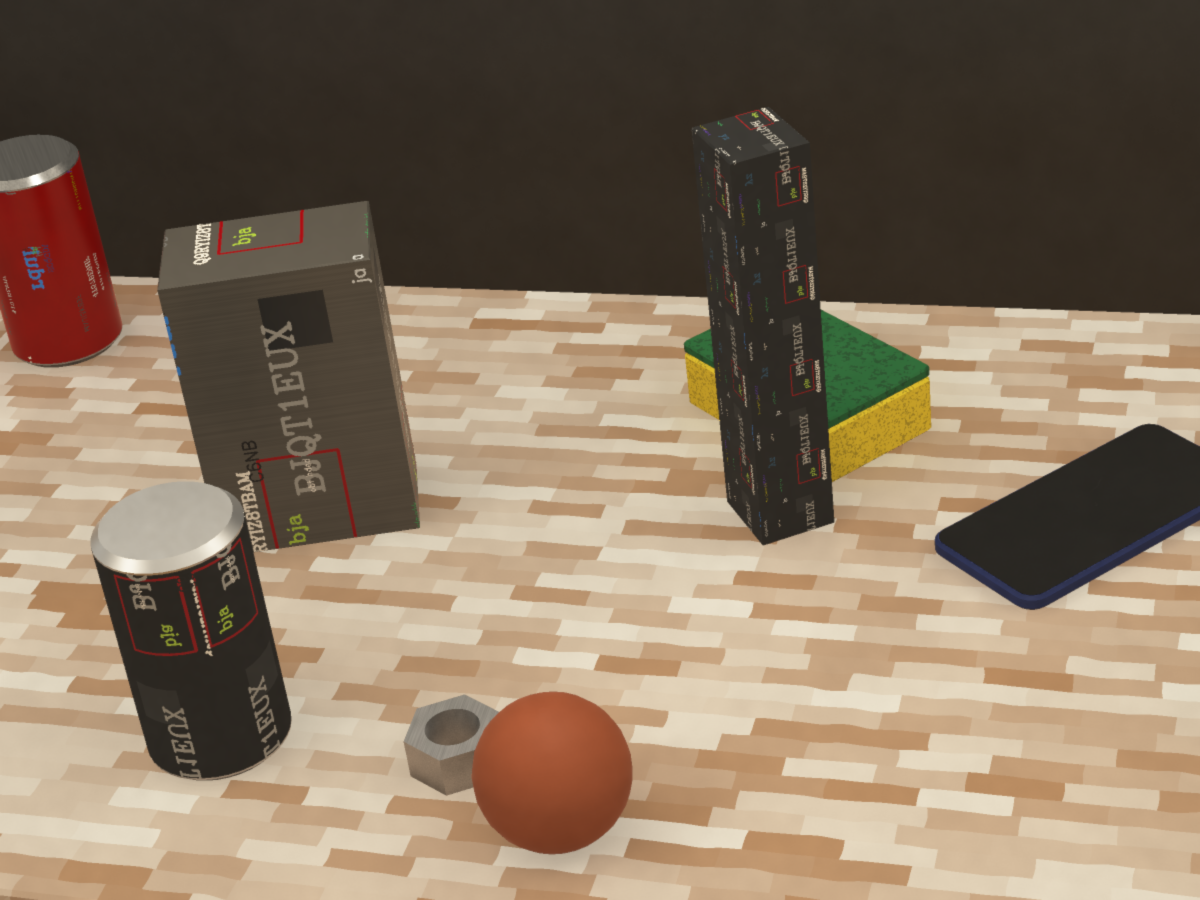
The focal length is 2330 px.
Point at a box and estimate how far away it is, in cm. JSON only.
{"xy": [292, 373], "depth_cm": 112.8}
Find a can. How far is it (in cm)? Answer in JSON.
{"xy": [52, 256], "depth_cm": 132.2}
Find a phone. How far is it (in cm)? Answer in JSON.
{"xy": [1080, 518], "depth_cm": 111.7}
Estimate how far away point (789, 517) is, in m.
1.14
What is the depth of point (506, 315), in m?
1.36
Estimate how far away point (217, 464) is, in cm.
115.2
